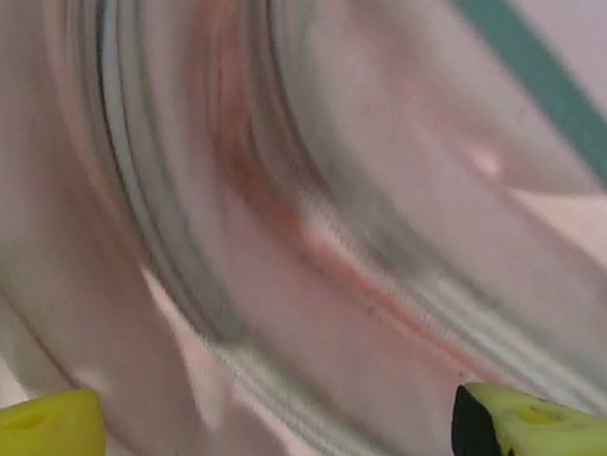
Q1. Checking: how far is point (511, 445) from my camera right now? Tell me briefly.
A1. Point (511, 445) sits about 2.9 in away.

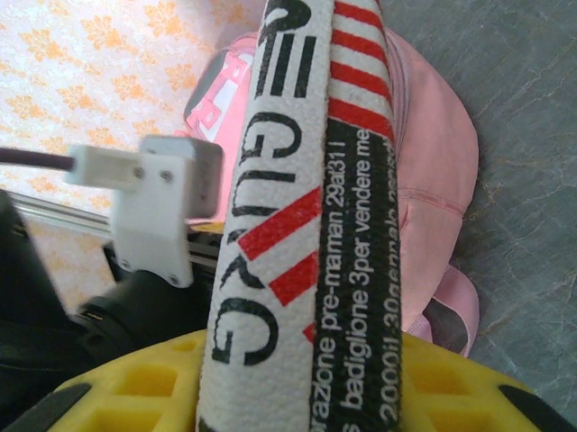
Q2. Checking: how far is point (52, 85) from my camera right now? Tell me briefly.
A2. Point (52, 85) sits about 22.5 in away.

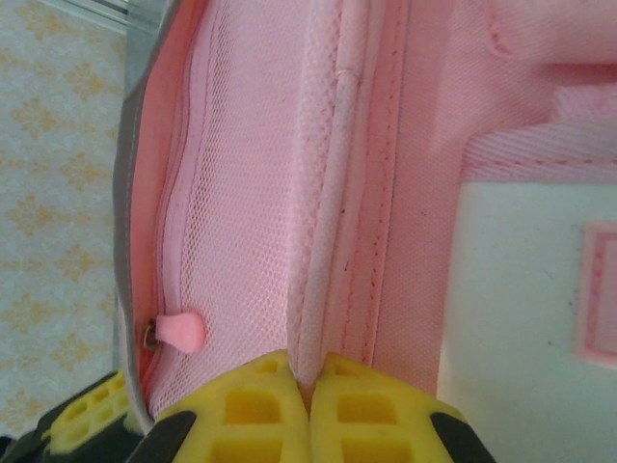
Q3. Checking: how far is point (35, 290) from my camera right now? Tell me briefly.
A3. Point (35, 290) sits about 21.6 in away.

